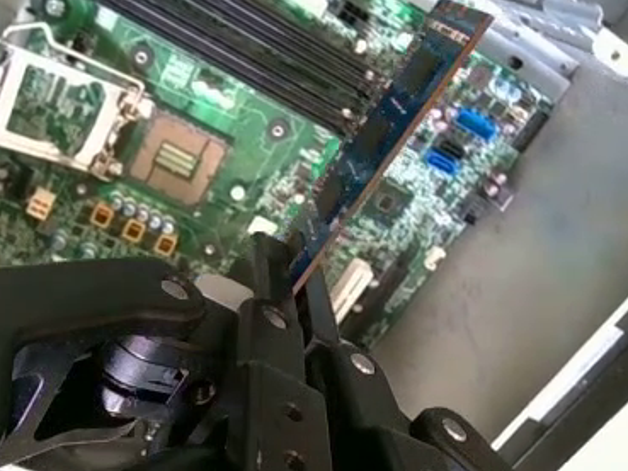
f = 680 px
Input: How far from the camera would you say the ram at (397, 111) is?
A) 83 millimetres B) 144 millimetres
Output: B
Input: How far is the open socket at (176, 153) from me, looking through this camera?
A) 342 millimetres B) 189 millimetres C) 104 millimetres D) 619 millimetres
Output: A
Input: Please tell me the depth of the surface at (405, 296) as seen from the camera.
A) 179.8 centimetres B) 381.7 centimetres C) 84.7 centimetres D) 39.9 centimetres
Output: D
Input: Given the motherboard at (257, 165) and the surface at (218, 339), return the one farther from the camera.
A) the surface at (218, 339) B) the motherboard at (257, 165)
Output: B
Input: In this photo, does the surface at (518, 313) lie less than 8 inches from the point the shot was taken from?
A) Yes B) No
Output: B
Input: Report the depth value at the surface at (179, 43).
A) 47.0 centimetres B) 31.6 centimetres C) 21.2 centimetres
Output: B
